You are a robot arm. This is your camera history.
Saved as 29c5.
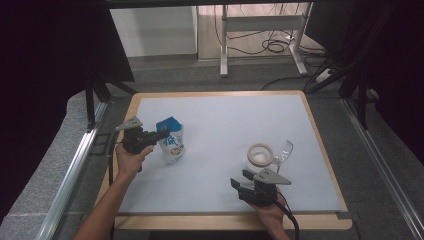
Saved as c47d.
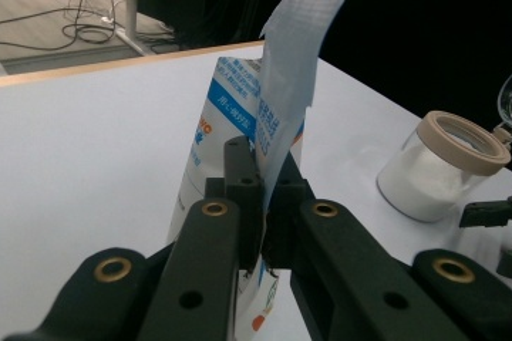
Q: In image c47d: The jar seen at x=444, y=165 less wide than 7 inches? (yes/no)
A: Yes
